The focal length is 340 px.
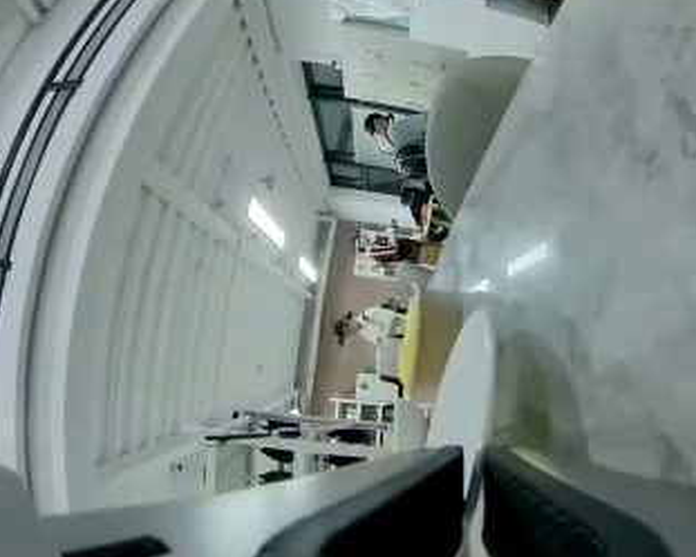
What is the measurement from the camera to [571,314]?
11.5cm

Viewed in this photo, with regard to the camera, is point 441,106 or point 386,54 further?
point 386,54

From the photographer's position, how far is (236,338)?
13.519 feet

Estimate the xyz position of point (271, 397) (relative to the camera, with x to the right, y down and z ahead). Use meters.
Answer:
(-1.191, 1.738, 5.136)

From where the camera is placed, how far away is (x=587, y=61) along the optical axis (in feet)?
0.380

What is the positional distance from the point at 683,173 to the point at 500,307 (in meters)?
0.161

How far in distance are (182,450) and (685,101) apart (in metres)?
3.400

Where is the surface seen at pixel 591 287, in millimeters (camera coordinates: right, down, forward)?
(89, 3, 103)

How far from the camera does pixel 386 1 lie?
2.148 m

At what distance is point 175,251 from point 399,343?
6.641 feet

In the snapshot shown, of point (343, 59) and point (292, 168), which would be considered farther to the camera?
point (292, 168)

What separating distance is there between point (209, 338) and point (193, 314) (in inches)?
15.76

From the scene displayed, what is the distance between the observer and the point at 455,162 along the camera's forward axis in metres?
0.417

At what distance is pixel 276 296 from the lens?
17.422ft

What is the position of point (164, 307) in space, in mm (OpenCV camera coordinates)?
(-1498, 224, 2810)

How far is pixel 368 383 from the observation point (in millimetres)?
5362

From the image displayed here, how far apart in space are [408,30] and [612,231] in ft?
9.723

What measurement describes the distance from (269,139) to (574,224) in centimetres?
462.8

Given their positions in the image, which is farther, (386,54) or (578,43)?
(386,54)

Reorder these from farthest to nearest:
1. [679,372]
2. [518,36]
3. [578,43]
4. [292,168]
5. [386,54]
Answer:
1. [292,168]
2. [386,54]
3. [518,36]
4. [578,43]
5. [679,372]

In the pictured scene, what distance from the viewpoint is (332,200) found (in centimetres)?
531.5

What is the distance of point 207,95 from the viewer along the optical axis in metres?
2.842

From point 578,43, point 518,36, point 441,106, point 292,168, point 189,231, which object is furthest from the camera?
point 292,168
